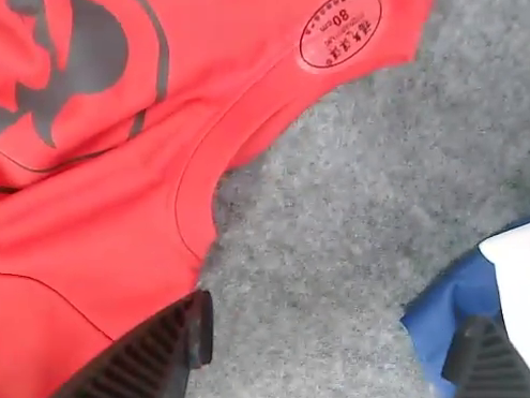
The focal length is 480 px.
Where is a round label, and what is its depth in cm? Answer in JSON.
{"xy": [342, 27], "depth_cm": 19.5}
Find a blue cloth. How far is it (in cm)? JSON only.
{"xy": [463, 292], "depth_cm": 22.5}
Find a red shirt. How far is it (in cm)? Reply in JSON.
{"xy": [77, 107], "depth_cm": 20.4}
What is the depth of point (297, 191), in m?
0.22
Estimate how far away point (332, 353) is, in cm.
25.5
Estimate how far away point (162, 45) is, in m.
0.20
